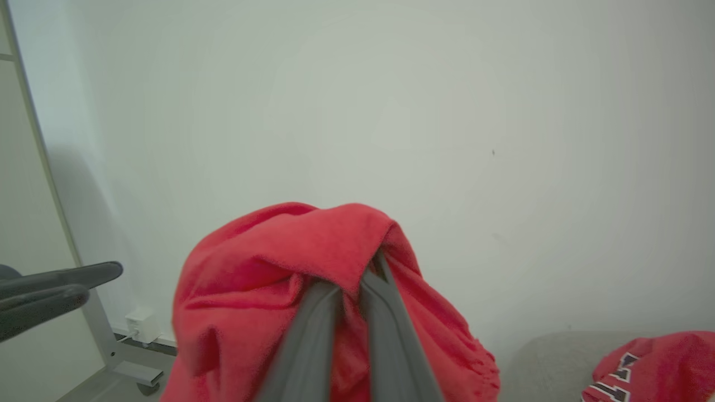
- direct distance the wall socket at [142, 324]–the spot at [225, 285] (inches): 41
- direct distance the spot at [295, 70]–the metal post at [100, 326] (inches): 34
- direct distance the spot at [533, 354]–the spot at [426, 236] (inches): 10
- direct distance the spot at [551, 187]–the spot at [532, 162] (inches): 2
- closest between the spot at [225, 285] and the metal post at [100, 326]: spot at [225, 285]
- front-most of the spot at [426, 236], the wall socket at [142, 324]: spot at [426, 236]
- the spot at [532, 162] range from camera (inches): 18
